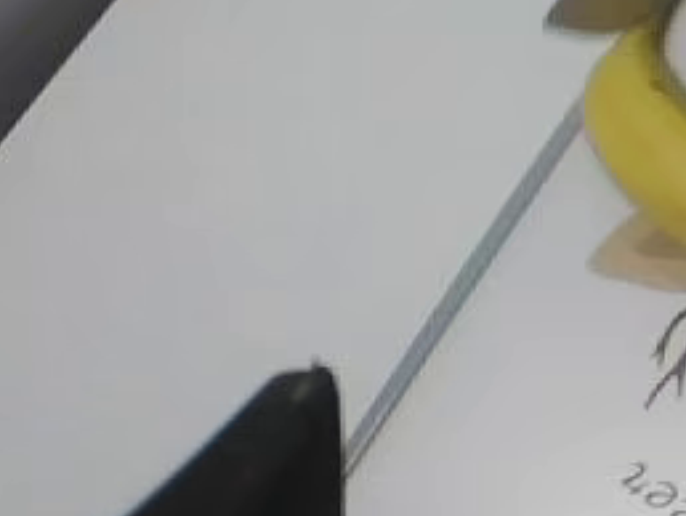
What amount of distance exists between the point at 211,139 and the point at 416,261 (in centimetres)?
10.3

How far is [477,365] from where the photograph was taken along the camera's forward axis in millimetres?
417

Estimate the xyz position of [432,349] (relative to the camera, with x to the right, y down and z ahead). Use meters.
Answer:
(0.029, 0.030, 0.426)

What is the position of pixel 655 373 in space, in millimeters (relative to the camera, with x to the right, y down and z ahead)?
(93, 35, 388)

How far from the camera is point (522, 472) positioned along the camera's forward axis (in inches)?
15.77

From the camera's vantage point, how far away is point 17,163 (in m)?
0.54

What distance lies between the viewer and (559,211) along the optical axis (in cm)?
41.7

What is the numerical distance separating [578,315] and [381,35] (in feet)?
0.45

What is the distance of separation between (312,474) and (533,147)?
1.085ft

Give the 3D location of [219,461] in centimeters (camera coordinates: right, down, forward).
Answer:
(-0.9, 1.5, 10.3)

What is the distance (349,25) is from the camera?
484mm

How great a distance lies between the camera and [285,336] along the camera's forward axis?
45.6 cm

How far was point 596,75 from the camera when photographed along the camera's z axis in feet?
1.34

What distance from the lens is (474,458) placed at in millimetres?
409

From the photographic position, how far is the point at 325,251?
0.46 metres
